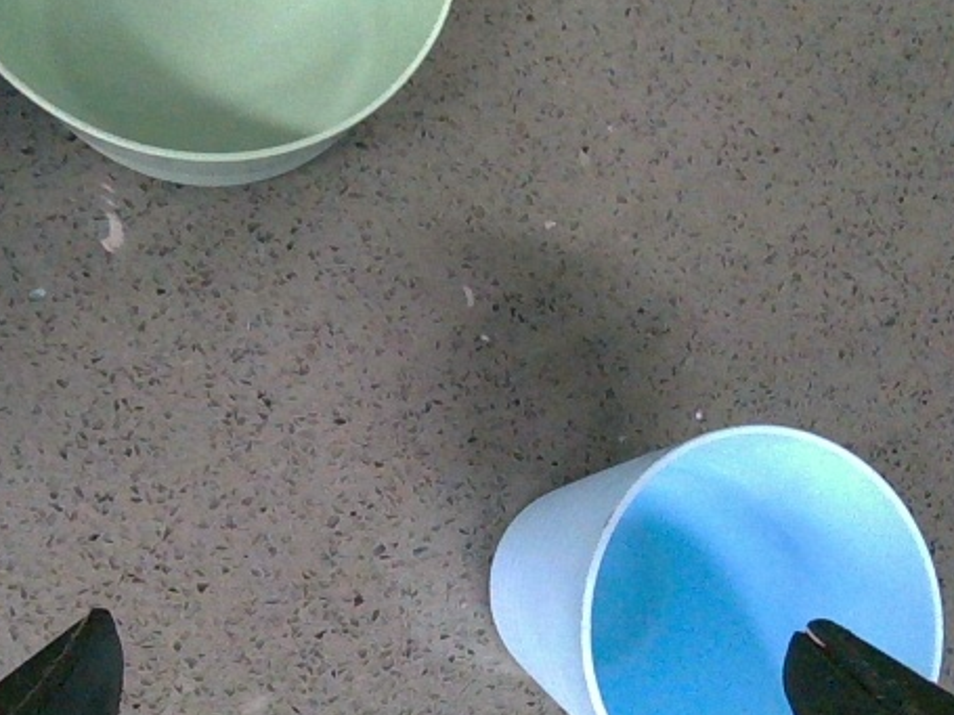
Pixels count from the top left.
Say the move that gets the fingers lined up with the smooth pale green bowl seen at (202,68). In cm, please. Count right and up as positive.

-5.4, +5.1

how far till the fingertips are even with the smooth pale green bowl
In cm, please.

16.8

